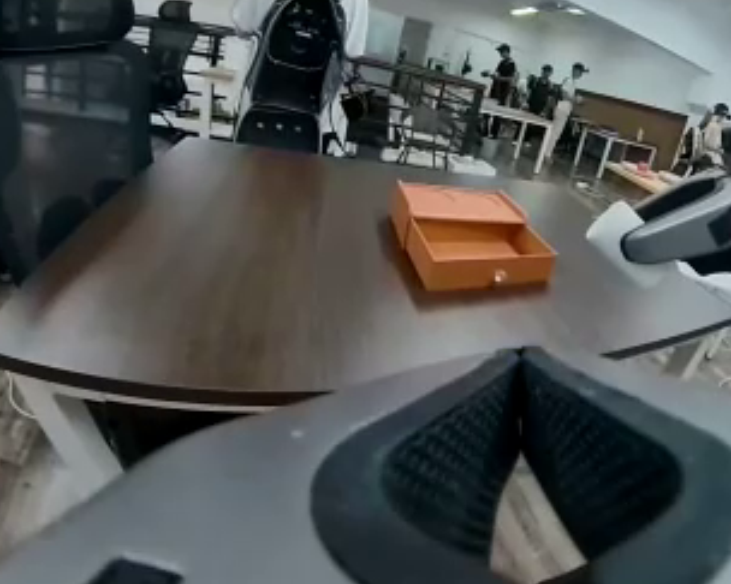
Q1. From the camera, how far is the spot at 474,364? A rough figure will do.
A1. Around 10 cm

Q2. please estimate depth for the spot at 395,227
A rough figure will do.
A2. Around 72 cm

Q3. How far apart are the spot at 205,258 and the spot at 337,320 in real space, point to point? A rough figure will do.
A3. Around 23 cm

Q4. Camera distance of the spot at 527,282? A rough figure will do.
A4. Around 62 cm

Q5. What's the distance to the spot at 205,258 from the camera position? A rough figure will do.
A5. Around 58 cm

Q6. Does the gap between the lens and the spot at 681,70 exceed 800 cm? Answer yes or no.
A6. No

